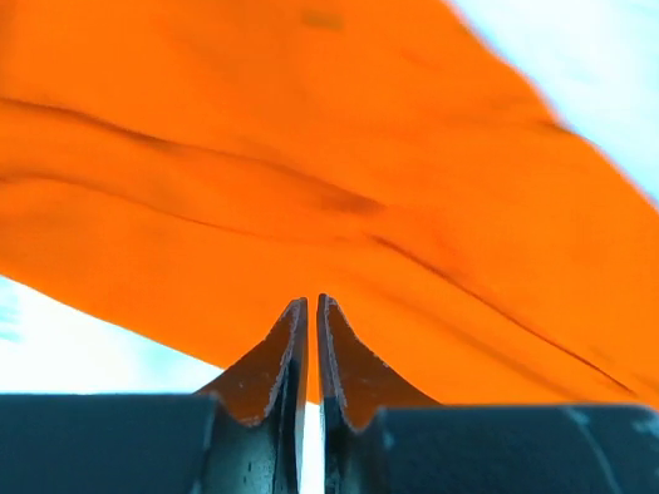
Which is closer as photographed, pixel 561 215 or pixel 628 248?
pixel 561 215

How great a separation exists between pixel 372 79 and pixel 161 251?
12.4 cm

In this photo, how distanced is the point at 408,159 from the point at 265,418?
0.199 meters

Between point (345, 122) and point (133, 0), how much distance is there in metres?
0.101

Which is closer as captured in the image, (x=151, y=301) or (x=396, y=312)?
(x=151, y=301)

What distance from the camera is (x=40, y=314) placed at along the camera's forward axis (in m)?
0.202

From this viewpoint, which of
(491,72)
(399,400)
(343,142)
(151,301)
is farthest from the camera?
(491,72)

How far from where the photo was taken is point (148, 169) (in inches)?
7.84

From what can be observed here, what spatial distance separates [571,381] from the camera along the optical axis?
33.2 centimetres

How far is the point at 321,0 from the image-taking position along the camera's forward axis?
211 millimetres

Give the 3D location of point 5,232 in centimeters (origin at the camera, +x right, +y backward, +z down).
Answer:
(-12.4, -18.3, -0.6)

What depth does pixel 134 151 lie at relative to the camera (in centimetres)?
19.5

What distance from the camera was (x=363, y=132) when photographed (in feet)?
0.772

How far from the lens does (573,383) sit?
1.092 feet

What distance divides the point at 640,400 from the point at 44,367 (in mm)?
393

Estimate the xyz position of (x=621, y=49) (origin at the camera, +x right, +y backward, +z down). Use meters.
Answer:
(0.176, -0.299, -0.119)

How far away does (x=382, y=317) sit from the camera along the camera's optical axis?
0.256 metres

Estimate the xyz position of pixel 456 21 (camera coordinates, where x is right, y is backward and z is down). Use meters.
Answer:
(0.064, -0.249, -0.114)

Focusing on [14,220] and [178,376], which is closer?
[14,220]

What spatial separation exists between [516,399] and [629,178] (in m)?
0.160

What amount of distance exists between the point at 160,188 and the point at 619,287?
11.88 inches

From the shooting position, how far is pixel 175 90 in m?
0.199

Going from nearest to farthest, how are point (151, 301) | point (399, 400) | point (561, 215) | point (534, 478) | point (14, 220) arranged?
1. point (534, 478)
2. point (399, 400)
3. point (14, 220)
4. point (151, 301)
5. point (561, 215)
